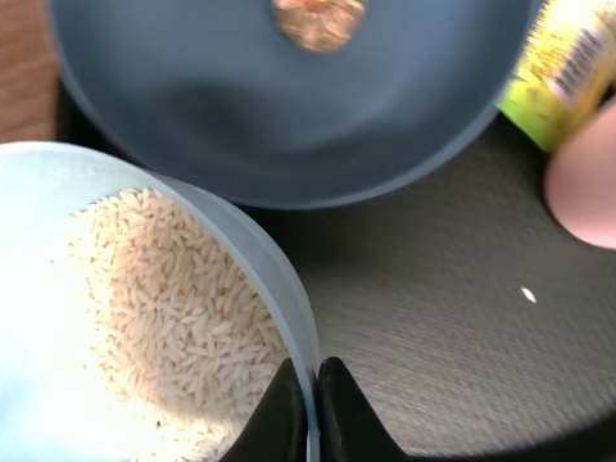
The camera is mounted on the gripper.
estimated depth of the surface at <78, 109> (mm) ... 205
the surface at <475, 100> camera distance (mm) ... 168
camera range to the surface at <90, 407> (mm) ... 134
viewer distance to the surface at <560, 350> (mm) ... 195
front-most of the surface at <130, 336>, the surface at <324, 123> ... surface at <130, 336>
the surface at <539, 309> observed depth (mm) ... 197
distance from the surface at <78, 109> to the surface at <560, 350> (mm) ... 260
